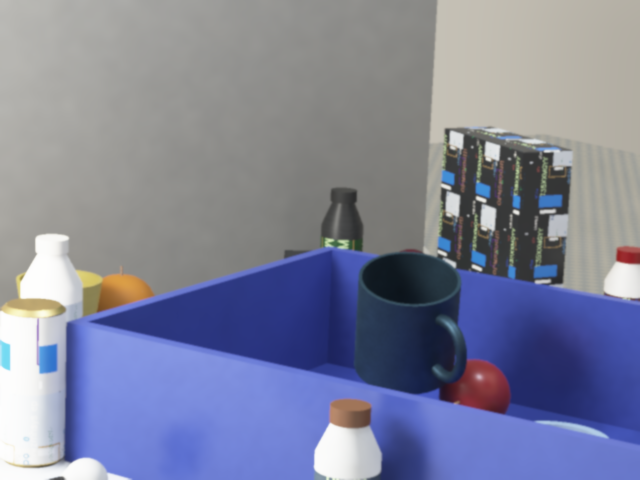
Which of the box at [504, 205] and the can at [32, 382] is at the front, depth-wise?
the can
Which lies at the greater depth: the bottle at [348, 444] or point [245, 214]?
point [245, 214]
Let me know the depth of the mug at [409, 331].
roughly 1.56 m
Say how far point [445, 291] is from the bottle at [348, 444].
roughly 0.35 m
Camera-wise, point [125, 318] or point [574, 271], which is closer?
point [125, 318]
